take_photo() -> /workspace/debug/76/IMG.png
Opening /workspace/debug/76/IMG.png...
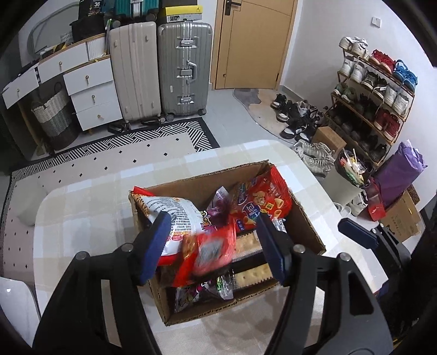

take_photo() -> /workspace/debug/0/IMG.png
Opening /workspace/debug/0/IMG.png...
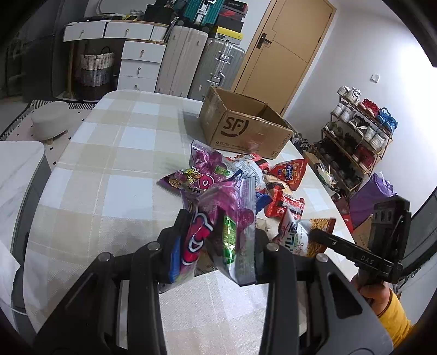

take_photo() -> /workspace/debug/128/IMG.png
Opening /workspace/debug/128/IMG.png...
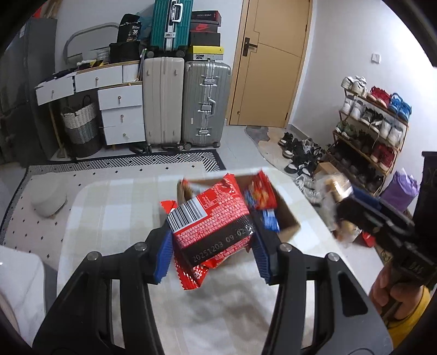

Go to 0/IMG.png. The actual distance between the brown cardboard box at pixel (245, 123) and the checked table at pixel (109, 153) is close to 335 millimeters.
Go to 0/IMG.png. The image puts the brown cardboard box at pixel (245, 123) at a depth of 412 millimeters.
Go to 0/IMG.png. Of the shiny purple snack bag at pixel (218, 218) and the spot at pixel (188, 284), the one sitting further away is the spot at pixel (188, 284).
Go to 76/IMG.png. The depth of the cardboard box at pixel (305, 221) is 231 millimeters.
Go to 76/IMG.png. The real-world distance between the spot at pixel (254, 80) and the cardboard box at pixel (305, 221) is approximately 2490 millimeters.
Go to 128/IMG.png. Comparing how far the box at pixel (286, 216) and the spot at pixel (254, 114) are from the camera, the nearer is the box at pixel (286, 216).
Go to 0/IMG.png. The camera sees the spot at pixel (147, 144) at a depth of 373 millimeters.
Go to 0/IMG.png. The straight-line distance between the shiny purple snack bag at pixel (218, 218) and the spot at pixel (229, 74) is 1882 millimeters.
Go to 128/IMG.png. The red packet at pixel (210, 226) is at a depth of 104 millimeters.
